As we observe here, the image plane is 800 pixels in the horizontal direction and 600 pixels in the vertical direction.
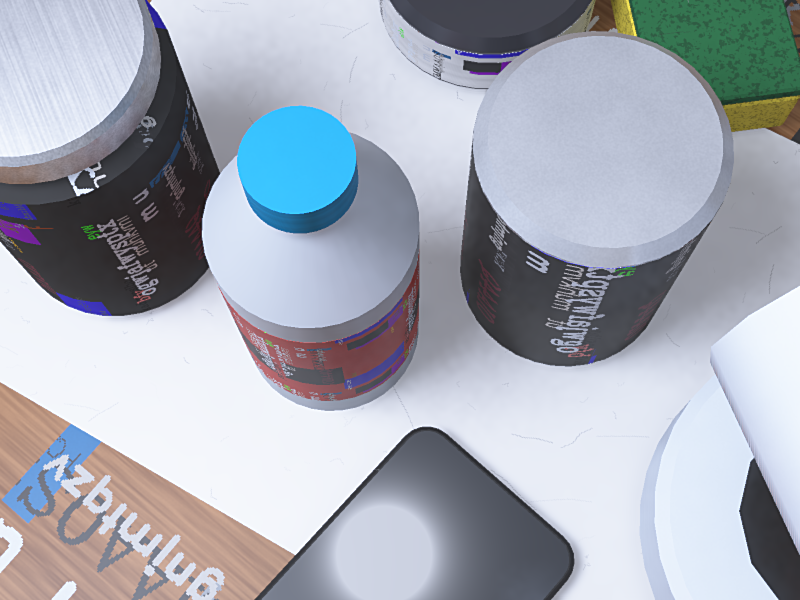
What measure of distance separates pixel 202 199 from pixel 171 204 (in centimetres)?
2.5

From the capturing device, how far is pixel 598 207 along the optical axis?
1.080 ft

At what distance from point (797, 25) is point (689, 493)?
0.672 ft

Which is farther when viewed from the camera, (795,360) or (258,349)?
(258,349)

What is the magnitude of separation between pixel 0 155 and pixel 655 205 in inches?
6.98

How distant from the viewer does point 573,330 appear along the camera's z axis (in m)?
0.384

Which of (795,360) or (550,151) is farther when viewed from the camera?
(550,151)

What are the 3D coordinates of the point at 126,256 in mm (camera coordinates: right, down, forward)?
(-88, -14, 383)

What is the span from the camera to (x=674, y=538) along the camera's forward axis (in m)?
0.374

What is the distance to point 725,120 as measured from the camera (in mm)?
340

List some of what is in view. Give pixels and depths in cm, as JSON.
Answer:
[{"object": "bottle", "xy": [317, 258], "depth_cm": 31.7}]

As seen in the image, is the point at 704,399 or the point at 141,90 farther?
the point at 704,399

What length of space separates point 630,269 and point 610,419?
0.344 feet

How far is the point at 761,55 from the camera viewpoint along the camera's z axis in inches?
17.06

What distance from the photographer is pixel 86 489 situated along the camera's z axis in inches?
16.42

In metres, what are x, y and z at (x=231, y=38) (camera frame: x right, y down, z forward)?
(-0.067, -0.104, 0.474)

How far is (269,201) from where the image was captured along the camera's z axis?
0.297m

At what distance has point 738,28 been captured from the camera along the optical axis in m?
0.437
